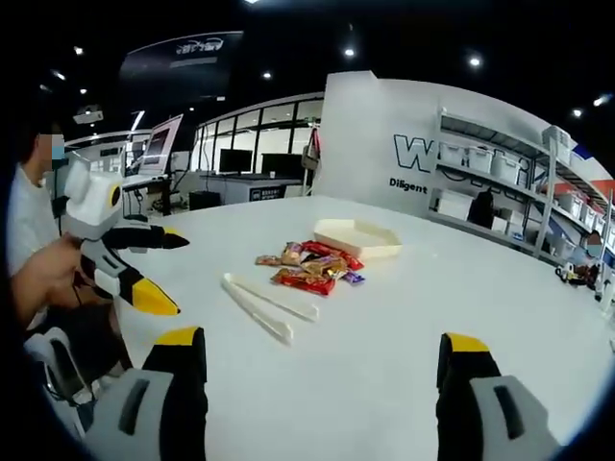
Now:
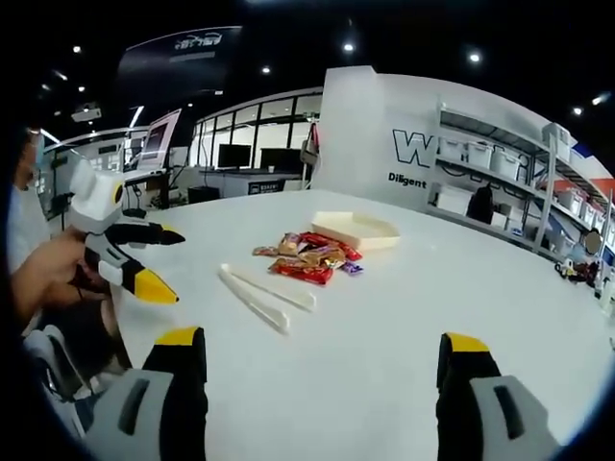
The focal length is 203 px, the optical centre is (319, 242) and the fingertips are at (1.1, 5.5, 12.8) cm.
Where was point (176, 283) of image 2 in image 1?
[176, 294]
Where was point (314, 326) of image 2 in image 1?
[317, 335]
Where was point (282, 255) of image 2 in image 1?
[284, 265]
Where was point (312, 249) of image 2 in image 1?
[315, 259]
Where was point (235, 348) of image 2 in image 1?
[239, 358]
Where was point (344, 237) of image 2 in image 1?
[346, 246]
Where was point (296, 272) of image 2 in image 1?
[299, 282]
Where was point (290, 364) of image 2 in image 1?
[294, 374]
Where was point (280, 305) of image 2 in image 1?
[283, 316]
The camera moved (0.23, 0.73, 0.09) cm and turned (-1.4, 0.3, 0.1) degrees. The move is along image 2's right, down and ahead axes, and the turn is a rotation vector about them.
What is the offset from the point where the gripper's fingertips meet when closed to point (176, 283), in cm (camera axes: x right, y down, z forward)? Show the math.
Same point in image 1: (176, 294)
Lens distortion: too large to triangulate
Estimated depth ≈ 21.4 cm
Right of the camera ≈ -18.8 cm
Down from the camera ≈ 5.4 cm
From the fingertips = (right, down, depth) − fingertips = (-18.8, 5.4, 21.4) − (1.1, 5.5, 12.8) = (-19.9, -0.1, 8.6) cm
Between the fingers? no
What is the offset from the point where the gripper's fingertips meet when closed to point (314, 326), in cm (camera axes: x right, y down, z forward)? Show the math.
Same point in image 1: (317, 335)
Lens distortion: small
Without the rotation = (317, 335) rotated by (1.4, -0.3, -0.1) degrees = (316, 329)
Shift in y = 329 − 326 = 3 px, too small to triangulate
Estimated depth ≈ 19.5 cm
Right of the camera ≈ -0.5 cm
Down from the camera ≈ 8.5 cm
From the fingertips = (right, down, depth) − fingertips = (-0.5, 8.5, 19.5) − (1.1, 5.5, 12.8) = (-1.6, 3.0, 6.7) cm
Between the fingers? no
